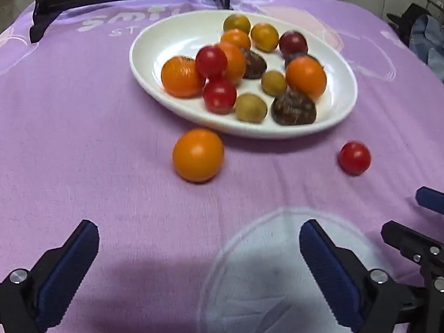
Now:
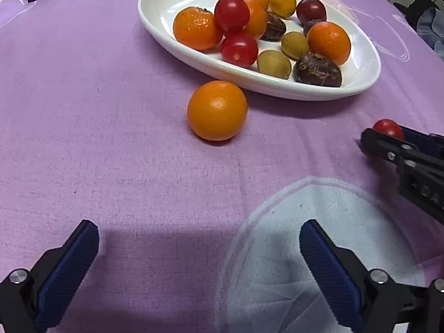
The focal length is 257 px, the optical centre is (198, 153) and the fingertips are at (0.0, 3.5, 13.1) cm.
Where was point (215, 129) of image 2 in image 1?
[196, 172]
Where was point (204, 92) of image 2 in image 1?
[185, 140]
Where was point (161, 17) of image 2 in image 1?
[151, 63]
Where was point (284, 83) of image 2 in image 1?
[257, 128]
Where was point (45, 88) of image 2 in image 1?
[52, 135]
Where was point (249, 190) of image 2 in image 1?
[226, 221]
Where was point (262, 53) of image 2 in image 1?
[240, 97]
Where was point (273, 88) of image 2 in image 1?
[248, 132]
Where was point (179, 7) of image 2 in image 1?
[167, 54]
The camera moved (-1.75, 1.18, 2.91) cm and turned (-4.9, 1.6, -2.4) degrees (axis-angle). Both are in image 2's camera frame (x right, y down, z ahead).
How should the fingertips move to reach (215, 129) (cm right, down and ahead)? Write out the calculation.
Match in image 1: (196, 172)
Lens distortion: small
Without the rotation = (196, 172) rotated by (4.9, -1.6, 2.4) degrees = (188, 150)
Parallax in x = 188 − 215 = -27 px
Pixels from centre = 188 − 198 = -10 px
Depth = (focal length × move right − pixels from centre × move ahead) / parallax = (257 × (-1.75) − (-10) × 2.91) / (-27) = (-449.75 − (-29.1)) / (-27) = -420.65 / (-27) = 15.6 cm
Right of the camera = (x − centre x) × depth / focal length = (215 − 198) × 15.6 / 257 = 1.0 cm
Down from the camera = (y − centre y) × depth / focal length = (129 − 153) × 15.6 / 257 = -1.5 cm
Offset = (right, down, depth) − fingertips = (1.0, -1.5, 15.6) − (0.0, 3.5, 13.1) = (1.0, -5.0, 2.5) cm
Between the fingers? no
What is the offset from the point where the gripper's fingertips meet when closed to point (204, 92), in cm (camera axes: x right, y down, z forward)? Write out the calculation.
Match in image 1: (185, 140)
Lens distortion: small
Without the rotation = (185, 140) rotated by (4.9, -1.6, 2.4) degrees = (179, 117)
Parallax in x = 179 − 204 = -25 px
Pixels from centre = 179 − 198 = -19 px
Depth = (focal length × move right − pixels from centre × move ahead) / parallax = (257 × (-1.75) − (-19) × 2.91) / (-25) = (-449.75 − (-55.29)) / (-25) = -394.46 / (-25) = 15.8 cm
Right of the camera ≈ 0.3 cm
Down from the camera ≈ -3.9 cm
Offset = (right, down, depth) − fingertips = (0.3, -3.9, 15.8) − (0.0, 3.5, 13.1) = (0.3, -7.4, 2.7) cm
Between the fingers? no
